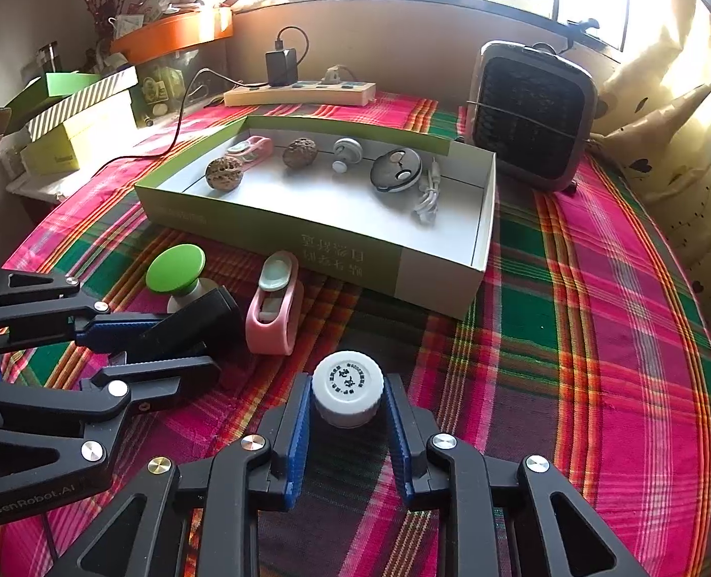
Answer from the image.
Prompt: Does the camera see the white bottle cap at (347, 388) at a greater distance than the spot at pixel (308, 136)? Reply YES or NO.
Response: NO.

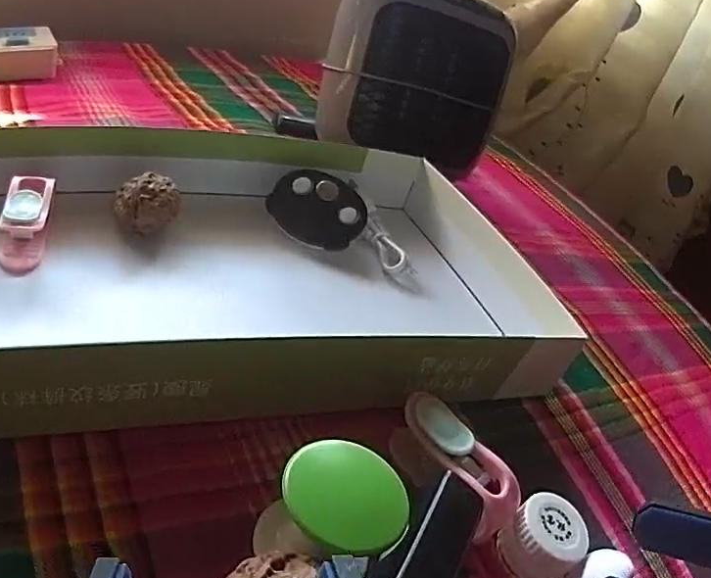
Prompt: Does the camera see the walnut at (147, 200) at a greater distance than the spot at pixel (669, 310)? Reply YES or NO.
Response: NO.

